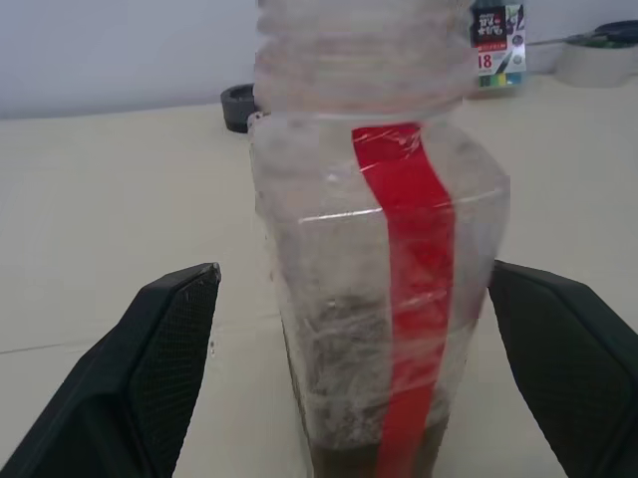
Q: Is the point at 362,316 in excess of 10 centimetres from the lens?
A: No.
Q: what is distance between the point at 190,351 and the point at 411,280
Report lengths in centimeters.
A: 4.6 centimetres.
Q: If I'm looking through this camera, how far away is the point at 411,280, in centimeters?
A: 6.6 centimetres.
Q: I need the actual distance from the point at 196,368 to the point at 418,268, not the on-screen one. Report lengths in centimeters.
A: 5.1 centimetres.
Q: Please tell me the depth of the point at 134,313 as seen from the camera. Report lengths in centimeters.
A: 7.0 centimetres.
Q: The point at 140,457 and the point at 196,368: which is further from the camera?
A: The point at 196,368.
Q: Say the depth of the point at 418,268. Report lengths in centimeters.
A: 6.5 centimetres.
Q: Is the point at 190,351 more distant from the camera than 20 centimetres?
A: No.
